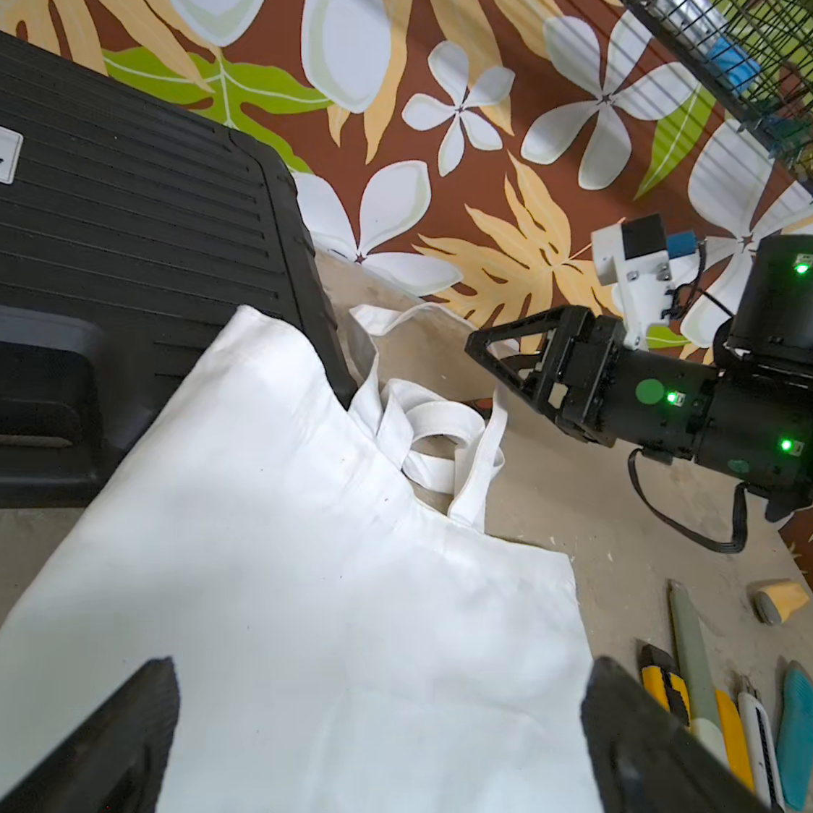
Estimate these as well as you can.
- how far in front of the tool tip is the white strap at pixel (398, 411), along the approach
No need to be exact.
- 0.21 metres
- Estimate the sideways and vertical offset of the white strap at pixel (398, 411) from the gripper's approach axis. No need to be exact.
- right 0.01 metres, down 0.05 metres
